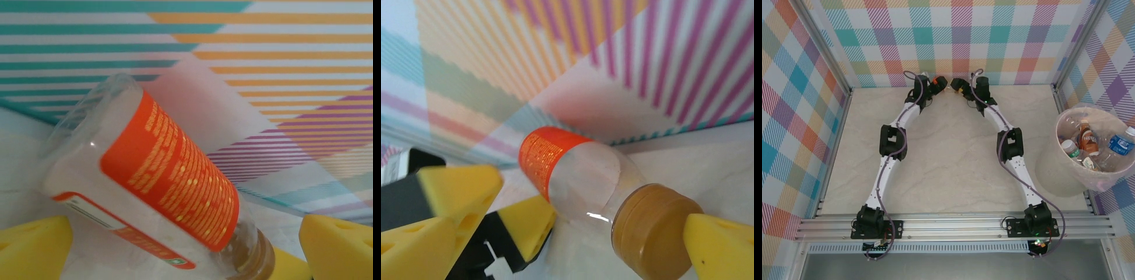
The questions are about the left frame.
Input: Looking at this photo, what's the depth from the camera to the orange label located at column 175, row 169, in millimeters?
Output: 84
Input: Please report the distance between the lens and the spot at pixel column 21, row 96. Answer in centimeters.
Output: 11.4
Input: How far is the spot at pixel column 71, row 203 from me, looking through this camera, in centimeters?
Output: 7.7
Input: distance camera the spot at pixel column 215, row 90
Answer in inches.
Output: 4.7
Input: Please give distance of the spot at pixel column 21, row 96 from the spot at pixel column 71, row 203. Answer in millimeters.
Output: 71
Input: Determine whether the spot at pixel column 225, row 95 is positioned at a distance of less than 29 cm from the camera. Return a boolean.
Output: true
